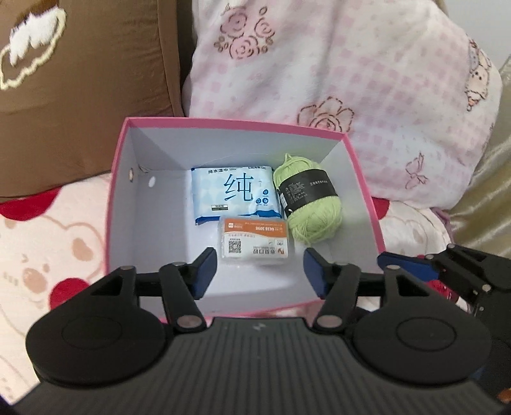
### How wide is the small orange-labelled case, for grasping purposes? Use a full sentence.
The physical width of the small orange-labelled case comes out to 54 millimetres.

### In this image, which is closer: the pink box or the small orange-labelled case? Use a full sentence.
For the pink box versus the small orange-labelled case, closer to the camera is the pink box.

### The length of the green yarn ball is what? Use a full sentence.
End to end, the green yarn ball spans about 118 millimetres.

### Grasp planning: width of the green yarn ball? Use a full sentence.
The real-world width of the green yarn ball is close to 72 millimetres.

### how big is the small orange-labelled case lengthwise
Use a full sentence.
End to end, the small orange-labelled case spans about 85 millimetres.

